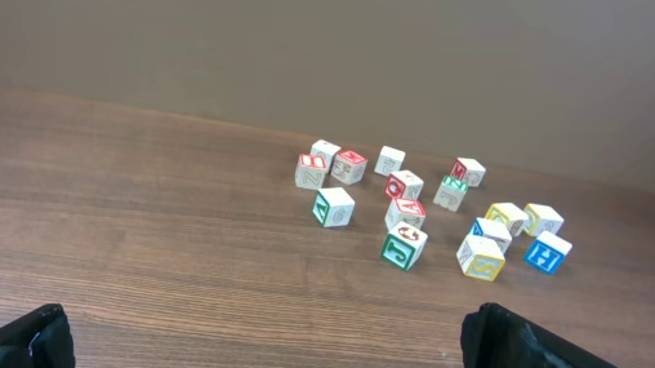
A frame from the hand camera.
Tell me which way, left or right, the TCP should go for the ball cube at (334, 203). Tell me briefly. Hmm, right.
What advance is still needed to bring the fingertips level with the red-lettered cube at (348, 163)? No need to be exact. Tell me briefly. Roughly 39 centimetres.
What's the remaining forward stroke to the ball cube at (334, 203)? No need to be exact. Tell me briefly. 29 centimetres in the pointing direction.
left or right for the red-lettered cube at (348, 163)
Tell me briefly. From what I can see, right.
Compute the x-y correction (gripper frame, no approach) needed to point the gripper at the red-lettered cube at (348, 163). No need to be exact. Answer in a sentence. Move the gripper 9 centimetres to the right and 13 centimetres down.
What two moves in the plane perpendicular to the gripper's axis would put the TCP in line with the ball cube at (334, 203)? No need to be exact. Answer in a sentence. To center the ball cube at (334, 203) on the tool axis, the gripper moves 6 centimetres to the right and 13 centimetres down.
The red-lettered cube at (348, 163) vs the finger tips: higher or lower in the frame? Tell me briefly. In the frame, the red-lettered cube at (348, 163) appears higher than the finger tips.
